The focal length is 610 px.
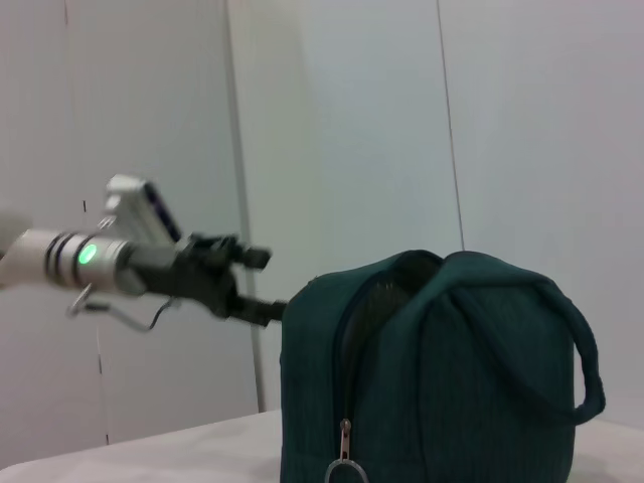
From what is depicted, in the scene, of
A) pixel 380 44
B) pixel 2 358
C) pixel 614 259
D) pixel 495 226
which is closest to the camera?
pixel 614 259

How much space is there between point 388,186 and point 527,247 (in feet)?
0.861

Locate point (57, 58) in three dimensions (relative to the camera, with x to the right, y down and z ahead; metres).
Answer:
(-0.560, -0.382, 1.273)

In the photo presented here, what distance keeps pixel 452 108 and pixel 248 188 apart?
2.177 ft

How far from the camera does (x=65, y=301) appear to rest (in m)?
1.251

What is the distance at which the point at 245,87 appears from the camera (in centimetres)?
130.7

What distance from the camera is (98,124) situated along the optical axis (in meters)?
1.295

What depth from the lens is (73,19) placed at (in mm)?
1292

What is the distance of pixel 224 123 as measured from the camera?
4.583 ft

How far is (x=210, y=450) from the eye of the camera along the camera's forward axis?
0.691 m

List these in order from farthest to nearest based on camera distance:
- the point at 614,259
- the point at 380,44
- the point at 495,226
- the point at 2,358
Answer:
the point at 2,358 > the point at 380,44 > the point at 495,226 > the point at 614,259

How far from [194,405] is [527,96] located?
0.991 m

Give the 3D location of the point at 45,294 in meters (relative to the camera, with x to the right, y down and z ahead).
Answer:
(-0.570, 0.103, 1.239)

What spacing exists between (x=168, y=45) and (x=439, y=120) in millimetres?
804

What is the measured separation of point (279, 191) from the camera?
47.80 inches

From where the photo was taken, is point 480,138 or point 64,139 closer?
point 480,138

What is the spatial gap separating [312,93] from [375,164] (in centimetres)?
22.4

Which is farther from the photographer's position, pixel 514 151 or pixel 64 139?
pixel 64 139

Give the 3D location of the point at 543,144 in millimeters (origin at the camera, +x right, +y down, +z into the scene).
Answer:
(233, -107, 664)

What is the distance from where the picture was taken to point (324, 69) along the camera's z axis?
3.353 ft

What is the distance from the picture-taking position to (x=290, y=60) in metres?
1.124

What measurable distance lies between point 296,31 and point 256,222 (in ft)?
1.374

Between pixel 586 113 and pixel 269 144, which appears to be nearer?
pixel 586 113
